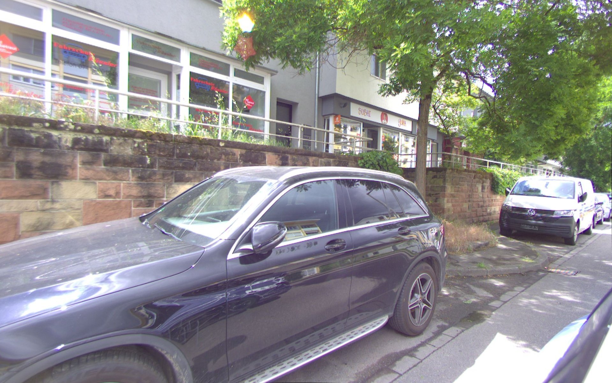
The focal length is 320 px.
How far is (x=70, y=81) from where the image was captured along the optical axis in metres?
3.53

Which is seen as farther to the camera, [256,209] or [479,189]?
[479,189]

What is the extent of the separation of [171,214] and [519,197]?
407 inches

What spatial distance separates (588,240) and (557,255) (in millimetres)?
3633

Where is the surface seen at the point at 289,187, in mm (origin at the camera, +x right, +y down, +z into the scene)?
(-89, -5, 2354)

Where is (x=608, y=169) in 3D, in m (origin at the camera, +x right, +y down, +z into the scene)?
(27.30, -1.57, 28.18)

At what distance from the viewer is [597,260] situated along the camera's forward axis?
6816 millimetres

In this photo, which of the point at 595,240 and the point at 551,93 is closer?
the point at 551,93

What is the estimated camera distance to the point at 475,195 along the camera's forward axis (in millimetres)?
10820

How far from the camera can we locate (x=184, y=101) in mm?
4355

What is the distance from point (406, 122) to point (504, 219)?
6876 mm

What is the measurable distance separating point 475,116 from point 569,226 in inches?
158

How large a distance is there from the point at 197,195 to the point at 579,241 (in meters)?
11.0

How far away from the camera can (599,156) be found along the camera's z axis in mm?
27569

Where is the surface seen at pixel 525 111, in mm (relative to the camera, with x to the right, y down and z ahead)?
(3841, -1265, 5433)

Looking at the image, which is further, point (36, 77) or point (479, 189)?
point (479, 189)

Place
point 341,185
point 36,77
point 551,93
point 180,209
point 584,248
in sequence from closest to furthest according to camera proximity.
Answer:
1. point 341,185
2. point 180,209
3. point 36,77
4. point 551,93
5. point 584,248

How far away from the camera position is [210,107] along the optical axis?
4613 mm

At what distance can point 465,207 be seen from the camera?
10298 millimetres

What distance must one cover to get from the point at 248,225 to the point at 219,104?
188cm

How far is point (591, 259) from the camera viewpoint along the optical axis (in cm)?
689

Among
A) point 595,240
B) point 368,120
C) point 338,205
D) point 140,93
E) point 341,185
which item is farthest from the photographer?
point 368,120

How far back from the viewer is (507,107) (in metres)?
5.92
